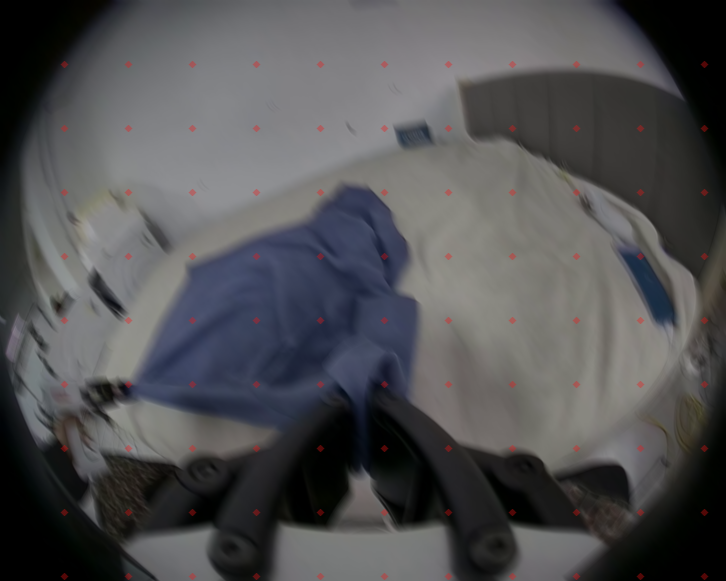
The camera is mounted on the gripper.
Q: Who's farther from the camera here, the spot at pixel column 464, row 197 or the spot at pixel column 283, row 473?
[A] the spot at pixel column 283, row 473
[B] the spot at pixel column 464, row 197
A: [B]
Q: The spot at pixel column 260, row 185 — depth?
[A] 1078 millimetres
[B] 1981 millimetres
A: [A]
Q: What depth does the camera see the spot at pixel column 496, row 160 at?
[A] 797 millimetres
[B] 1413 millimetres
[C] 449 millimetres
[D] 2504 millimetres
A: [C]
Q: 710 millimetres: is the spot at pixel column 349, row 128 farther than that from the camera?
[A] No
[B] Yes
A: [B]
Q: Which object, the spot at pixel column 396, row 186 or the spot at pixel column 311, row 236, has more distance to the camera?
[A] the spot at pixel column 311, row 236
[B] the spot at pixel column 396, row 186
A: [B]
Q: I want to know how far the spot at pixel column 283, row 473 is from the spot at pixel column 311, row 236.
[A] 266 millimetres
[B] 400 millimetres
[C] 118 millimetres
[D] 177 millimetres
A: [B]
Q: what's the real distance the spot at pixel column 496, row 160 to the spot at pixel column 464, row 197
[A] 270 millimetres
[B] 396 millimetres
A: [A]
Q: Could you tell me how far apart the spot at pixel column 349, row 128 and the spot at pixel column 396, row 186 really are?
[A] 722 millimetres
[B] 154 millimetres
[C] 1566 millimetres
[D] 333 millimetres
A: [A]
